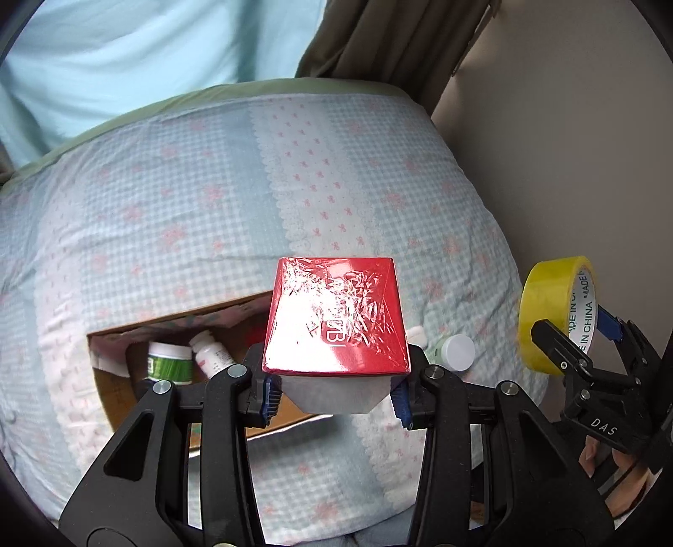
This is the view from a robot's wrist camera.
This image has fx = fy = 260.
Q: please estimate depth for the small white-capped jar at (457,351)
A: About 0.398 m.
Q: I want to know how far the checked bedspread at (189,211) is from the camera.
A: About 0.404 m.
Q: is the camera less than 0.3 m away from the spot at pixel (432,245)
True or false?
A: False.
